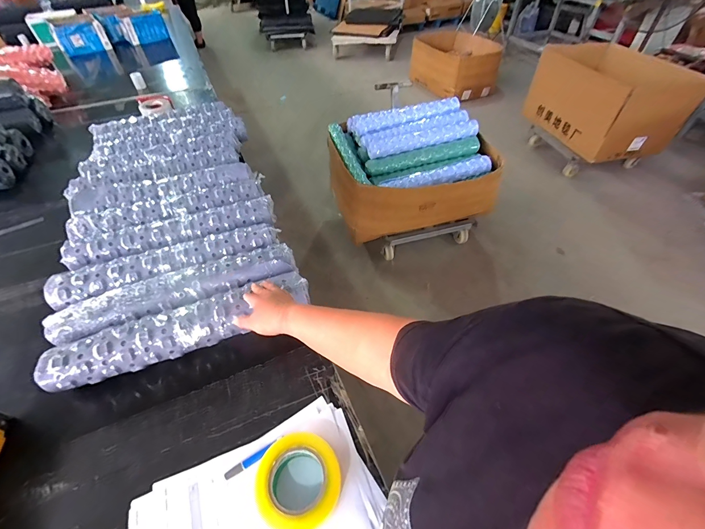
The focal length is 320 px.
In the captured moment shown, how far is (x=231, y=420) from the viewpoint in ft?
1.851

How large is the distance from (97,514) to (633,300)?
225.1 centimetres

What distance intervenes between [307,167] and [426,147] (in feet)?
3.623

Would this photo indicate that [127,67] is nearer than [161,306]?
No

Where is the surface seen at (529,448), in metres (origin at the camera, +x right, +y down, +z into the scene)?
(0.102, 0.106, 0.185)

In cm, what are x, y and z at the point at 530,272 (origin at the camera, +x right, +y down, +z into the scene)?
(100.8, 4.7, 182.7)

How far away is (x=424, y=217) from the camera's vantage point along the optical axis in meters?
1.651

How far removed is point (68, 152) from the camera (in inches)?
48.83

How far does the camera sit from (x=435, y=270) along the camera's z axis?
1778mm

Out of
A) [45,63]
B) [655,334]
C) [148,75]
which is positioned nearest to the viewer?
[655,334]

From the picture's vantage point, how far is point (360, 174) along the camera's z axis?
5.023 feet

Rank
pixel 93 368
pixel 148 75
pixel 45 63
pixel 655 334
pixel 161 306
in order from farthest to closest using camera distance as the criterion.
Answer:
pixel 148 75
pixel 45 63
pixel 161 306
pixel 93 368
pixel 655 334

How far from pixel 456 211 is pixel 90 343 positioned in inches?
61.93

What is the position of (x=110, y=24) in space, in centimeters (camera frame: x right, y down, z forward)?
(-153.3, -151.9, 203.6)

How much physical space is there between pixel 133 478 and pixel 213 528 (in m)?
0.157

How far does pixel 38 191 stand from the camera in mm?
1025

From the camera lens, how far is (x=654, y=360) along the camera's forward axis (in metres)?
0.168

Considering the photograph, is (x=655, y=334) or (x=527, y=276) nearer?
(x=655, y=334)

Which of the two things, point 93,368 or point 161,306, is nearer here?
point 93,368

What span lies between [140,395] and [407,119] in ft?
5.270

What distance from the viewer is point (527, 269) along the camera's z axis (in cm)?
182.6

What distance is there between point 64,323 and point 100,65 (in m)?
2.237

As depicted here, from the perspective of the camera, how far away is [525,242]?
188.2cm
